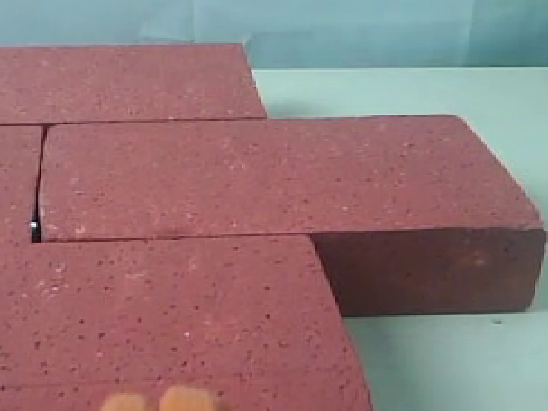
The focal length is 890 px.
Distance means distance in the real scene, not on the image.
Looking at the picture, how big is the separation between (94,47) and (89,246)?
0.236 metres

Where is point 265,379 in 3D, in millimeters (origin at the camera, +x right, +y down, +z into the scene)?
(-3, 63, 322)

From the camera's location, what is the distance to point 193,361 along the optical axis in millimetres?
327

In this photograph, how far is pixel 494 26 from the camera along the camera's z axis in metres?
0.726

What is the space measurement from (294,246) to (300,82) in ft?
1.005

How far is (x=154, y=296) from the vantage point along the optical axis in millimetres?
358

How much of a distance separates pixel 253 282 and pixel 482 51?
1.412ft

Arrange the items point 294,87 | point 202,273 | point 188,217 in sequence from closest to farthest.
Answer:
point 202,273 → point 188,217 → point 294,87

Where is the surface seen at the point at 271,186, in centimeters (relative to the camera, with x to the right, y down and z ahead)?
(-0.1, -0.9, 44.2)

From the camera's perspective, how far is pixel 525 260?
437 millimetres

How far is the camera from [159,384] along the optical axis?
12.41 inches

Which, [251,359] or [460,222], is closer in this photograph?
[251,359]

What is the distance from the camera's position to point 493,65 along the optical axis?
743mm

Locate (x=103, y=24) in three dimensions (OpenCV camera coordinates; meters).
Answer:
(-0.133, -0.142, 0.686)

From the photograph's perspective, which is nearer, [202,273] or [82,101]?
[202,273]

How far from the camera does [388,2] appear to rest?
0.706 metres

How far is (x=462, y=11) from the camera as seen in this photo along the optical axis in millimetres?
716

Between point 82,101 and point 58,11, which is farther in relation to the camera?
point 58,11

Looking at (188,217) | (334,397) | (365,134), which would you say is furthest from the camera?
(365,134)

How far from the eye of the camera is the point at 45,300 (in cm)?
35.1

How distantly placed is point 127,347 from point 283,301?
0.069 meters

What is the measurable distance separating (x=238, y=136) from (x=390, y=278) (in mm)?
118

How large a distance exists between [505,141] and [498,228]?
20.4 cm
